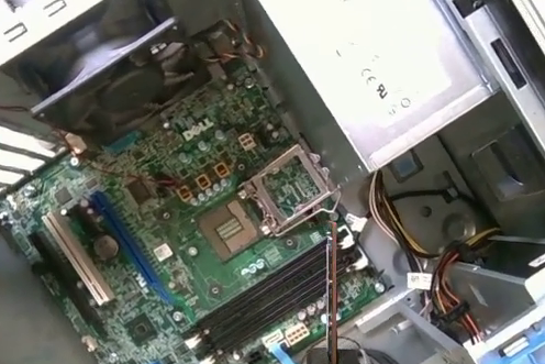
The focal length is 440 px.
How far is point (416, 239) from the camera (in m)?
0.38
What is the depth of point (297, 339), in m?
0.36
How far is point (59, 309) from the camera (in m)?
0.37
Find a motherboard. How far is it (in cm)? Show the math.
Position in the image: (175, 240)
Edges: (72, 322), (324, 170)
Size in the image = sqrt((324 - 72)^2 + (322 - 170)^2) = 294 px
Physical size ≈ 25.0 cm
Depth = focal length * physical size / size in the image = 440 * 25.0 / 294 = 37.4 cm
